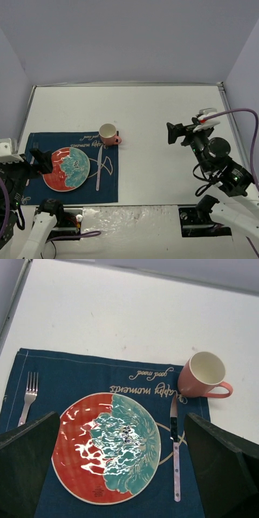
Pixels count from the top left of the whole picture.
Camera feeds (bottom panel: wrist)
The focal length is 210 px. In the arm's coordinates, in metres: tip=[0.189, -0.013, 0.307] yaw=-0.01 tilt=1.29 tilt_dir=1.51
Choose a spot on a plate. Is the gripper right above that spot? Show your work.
Plate: pixel (106, 447)
Where the gripper would land: (103, 457)
Gap right in the picture ≈ 0.004 m
Gap up in the picture ≈ 0.019 m
Picture right, in the arm's axes = (cos(yaw), sin(yaw)) = (cos(-0.01), sin(-0.01)) = (1.000, -0.010)
Picture up, in the arm's axes = (-sin(yaw), cos(yaw)) = (0.010, 1.000)
Move = gap right * picture right + gap up * picture up = 0.004 * (1.000, -0.010) + 0.019 * (0.010, 1.000) = (0.004, 0.019) m
Target = tip + move = (0.189, -0.013) + (0.004, 0.019) = (0.193, 0.006) m
Length of the move = sqrt(0.004^2 + 0.019^2) = 0.019 m
Lined up (within 0.02 m)? 0.019 < 0.02, so yes
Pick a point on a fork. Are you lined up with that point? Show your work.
Fork: pixel (28, 396)
Where the gripper would land: (103, 457)
Gap right in the picture ≈ -0.166 m
Gap up in the picture ≈ 0.122 m
Picture right, in the arm's axes = (cos(yaw), sin(yaw)) = (cos(-0.01), sin(-0.01)) = (1.000, -0.010)
Picture up, in the arm's axes = (-sin(yaw), cos(yaw)) = (0.010, 1.000)
Move = gap right * picture right + gap up * picture up = -0.166 * (1.000, -0.010) + 0.122 * (0.010, 1.000) = (-0.165, 0.124) m
Target = tip + move = (0.189, -0.013) + (-0.165, 0.124) = (0.024, 0.111) m
Length of the move = sqrt((-0.165)^2 + 0.124^2) = 0.206 m
Lined up (within 0.02 m)? 0.206 >= 0.02, so no
